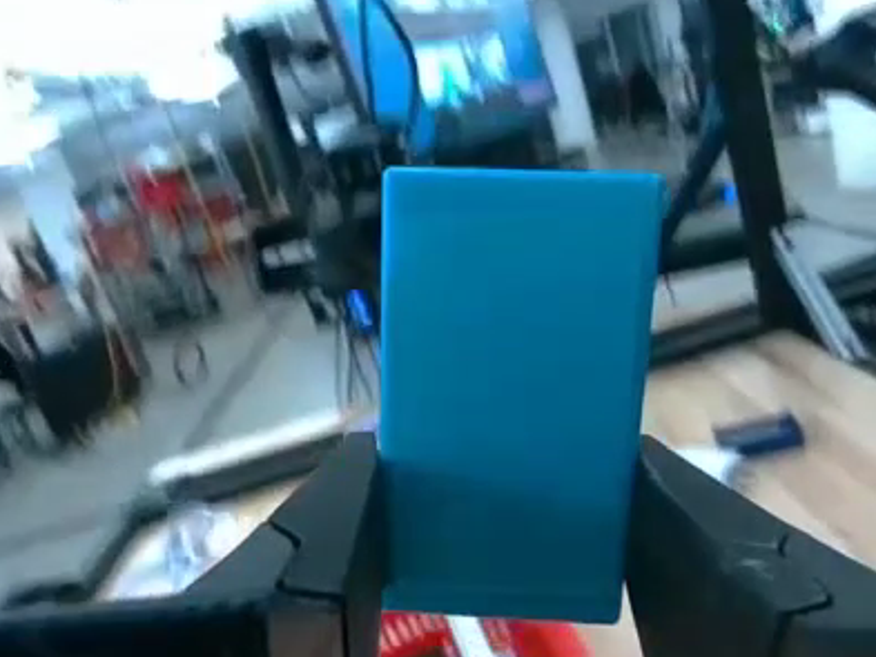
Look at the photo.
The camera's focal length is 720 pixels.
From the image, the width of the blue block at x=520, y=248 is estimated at 3 centimeters.
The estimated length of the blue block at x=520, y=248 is 6 centimeters.
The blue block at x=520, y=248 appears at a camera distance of 9 centimeters.
